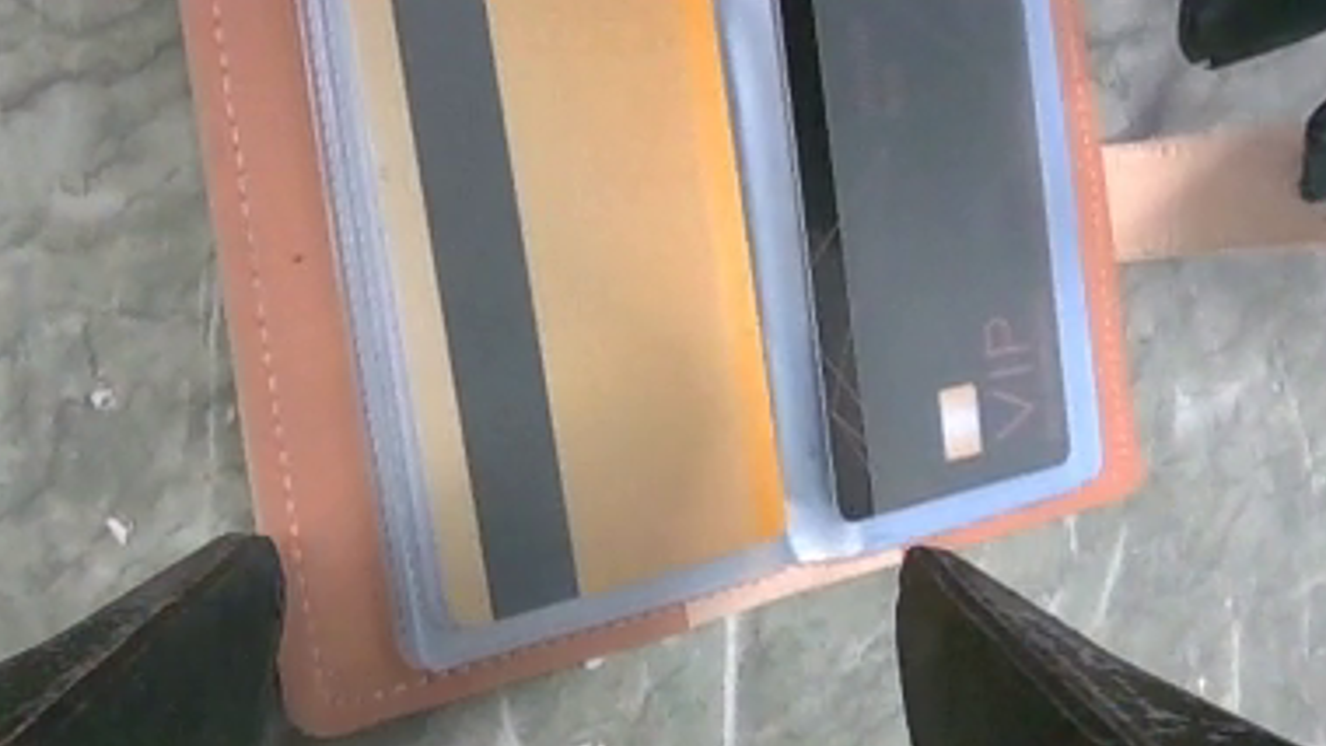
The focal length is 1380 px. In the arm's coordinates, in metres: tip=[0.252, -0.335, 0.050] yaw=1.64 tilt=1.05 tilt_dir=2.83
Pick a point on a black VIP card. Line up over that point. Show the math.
Black VIP card: at (900, 26)
Where the gripper would land: (494, 566)
Error right in the picture: about 0.066 m
Error up in the picture: about 0.080 m
Picture right, in the arm's axes = (cos(yaw), sin(yaw)) = (cos(1.64), sin(1.64)) = (-0.069, 0.998)
Picture up, in the arm's axes = (-sin(yaw), cos(yaw)) = (-0.998, -0.069)
Move = error right * picture right + error up * picture up = 0.066 * (-0.069, 0.998) + 0.080 * (-0.998, -0.069) = (-0.084, 0.060) m
New position = tip + move = (0.252, -0.335) + (-0.084, 0.060) = (0.168, -0.275) m
Length of the move = sqrt((-0.084)^2 + 0.060^2) = 0.103 m
Lined up before the move (within 0.02 m)? 0.103 >= 0.02, so no
